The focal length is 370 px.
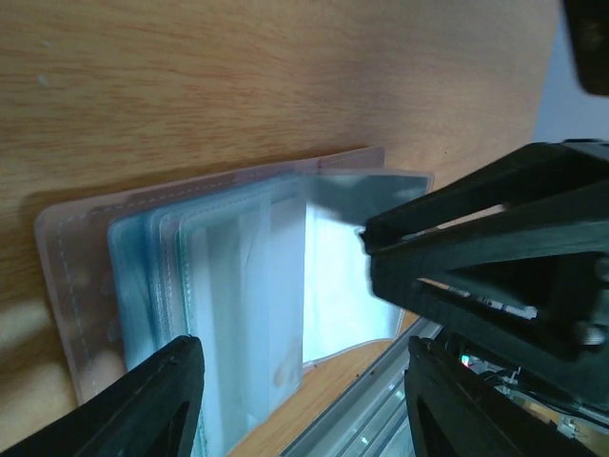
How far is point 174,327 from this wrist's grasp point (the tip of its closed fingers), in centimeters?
3.8

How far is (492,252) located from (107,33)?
0.11 metres

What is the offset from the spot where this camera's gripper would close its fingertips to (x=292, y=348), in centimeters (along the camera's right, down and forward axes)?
(-0.4, 1.7, 5.9)

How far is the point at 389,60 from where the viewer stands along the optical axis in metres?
0.19

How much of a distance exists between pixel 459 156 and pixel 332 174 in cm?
21.1

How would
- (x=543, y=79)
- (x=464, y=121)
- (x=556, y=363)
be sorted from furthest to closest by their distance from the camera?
(x=543, y=79) > (x=464, y=121) > (x=556, y=363)

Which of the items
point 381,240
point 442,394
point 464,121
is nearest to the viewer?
point 442,394

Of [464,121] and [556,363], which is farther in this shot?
[464,121]

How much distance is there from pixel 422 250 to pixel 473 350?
38.4 cm

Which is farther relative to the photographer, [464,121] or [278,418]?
[464,121]

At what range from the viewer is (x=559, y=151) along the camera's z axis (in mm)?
130

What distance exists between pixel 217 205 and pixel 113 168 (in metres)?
0.03

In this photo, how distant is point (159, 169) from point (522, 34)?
1.457 feet

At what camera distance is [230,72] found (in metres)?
0.12

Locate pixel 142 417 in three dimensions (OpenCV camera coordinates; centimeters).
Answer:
(-2.6, 3.1, 6.0)

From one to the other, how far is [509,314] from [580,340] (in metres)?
0.02

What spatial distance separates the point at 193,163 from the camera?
113mm

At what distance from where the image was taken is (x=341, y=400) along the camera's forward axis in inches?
9.41

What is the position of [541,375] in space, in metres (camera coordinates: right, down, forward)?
(0.072, 0.045, 0.111)

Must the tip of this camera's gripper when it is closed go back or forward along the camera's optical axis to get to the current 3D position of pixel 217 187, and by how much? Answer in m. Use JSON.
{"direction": "forward", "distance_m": 0.024}

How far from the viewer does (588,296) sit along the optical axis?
103mm

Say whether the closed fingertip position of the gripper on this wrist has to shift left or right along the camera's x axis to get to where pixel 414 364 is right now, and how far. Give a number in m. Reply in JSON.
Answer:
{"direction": "right", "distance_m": 0.023}

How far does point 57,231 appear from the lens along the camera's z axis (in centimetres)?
8.5

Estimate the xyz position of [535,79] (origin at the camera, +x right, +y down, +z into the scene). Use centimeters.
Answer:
(32.2, -20.1, 50.8)

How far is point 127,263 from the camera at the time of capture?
9.1 cm

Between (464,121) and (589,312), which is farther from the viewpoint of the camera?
(464,121)

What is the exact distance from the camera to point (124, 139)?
3.73 inches
